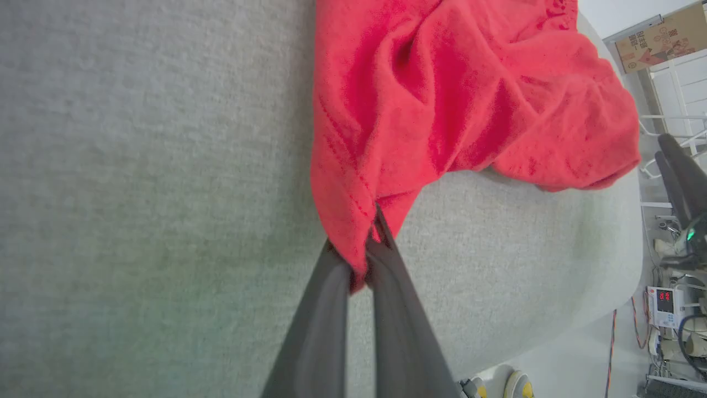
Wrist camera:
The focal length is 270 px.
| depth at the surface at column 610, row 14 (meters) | 1.039 |
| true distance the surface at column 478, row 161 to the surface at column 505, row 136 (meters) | 0.025 |
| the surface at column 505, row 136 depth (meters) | 0.190 |
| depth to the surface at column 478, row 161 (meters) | 0.198 |
